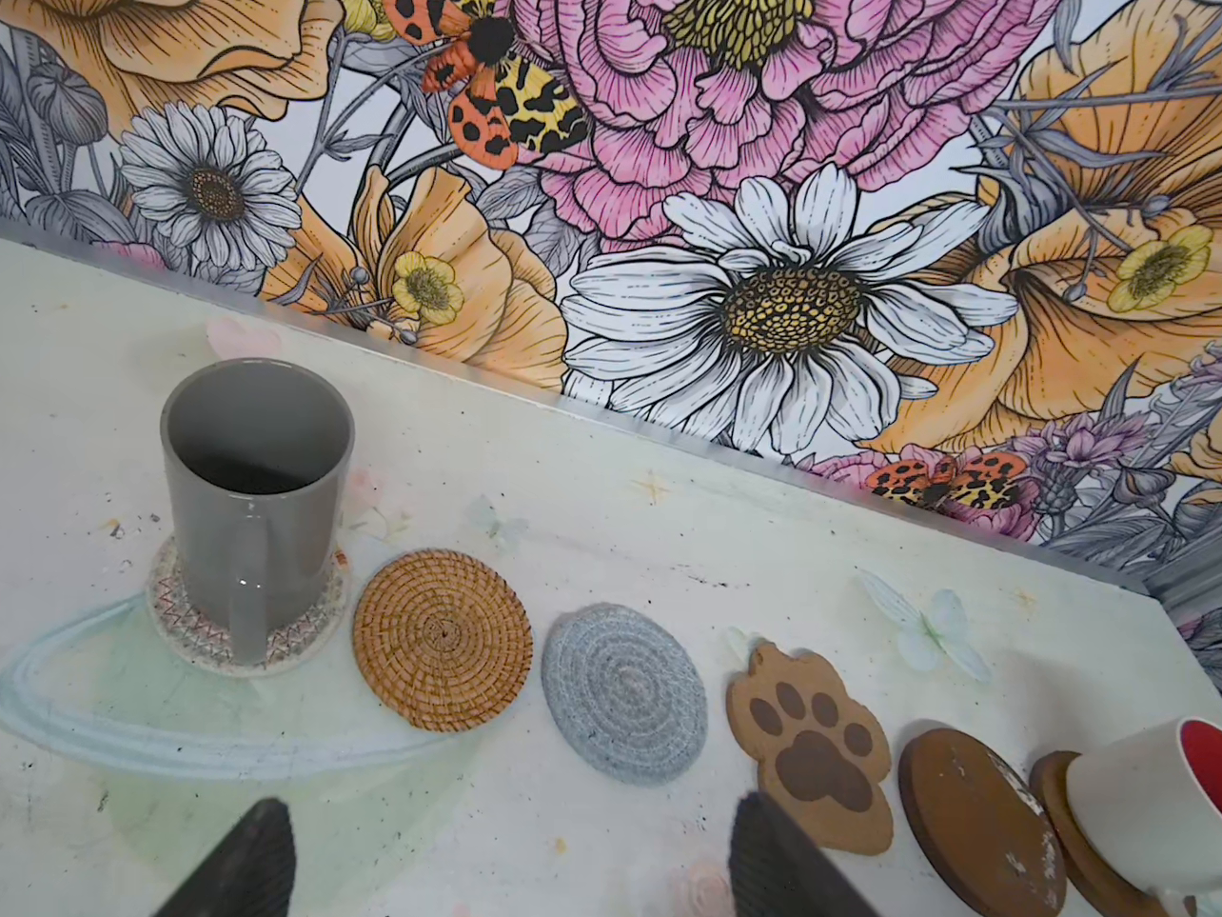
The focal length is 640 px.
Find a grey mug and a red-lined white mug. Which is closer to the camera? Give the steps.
Grey mug: pixel (257, 426), depth ≈ 32.4 cm
Red-lined white mug: pixel (1183, 810), depth ≈ 38.3 cm
Depths: 32.4 < 38.3
Answer: grey mug
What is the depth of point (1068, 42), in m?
0.378
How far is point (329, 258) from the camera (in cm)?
51.4
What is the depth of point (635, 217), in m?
0.469
